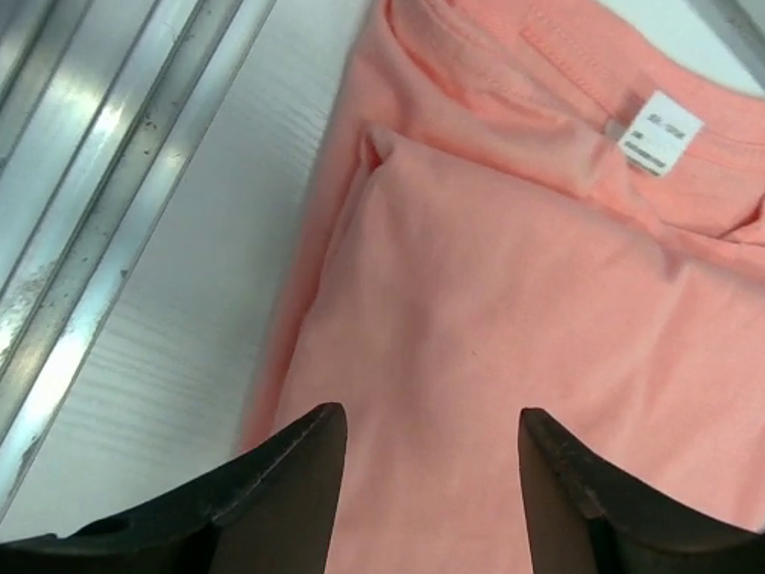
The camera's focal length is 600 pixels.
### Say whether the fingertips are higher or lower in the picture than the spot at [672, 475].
Higher.

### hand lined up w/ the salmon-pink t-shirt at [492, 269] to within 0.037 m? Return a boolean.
True

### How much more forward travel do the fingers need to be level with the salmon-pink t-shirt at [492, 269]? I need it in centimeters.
Approximately 6.9 cm.

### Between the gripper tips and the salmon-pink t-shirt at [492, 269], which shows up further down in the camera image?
The gripper tips.

